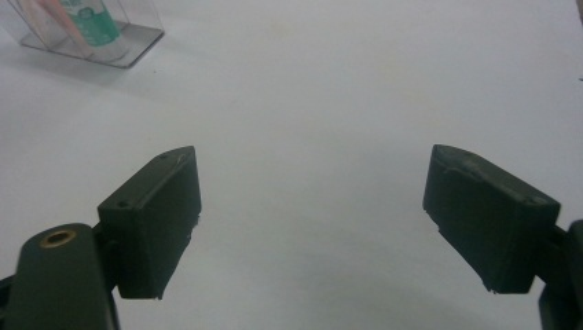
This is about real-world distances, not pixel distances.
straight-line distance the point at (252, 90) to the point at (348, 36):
4.1 inches
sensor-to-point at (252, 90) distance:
9.0 inches
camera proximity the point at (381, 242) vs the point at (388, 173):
the point at (381, 242)
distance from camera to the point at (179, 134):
8.1 inches
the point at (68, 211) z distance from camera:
6.9 inches
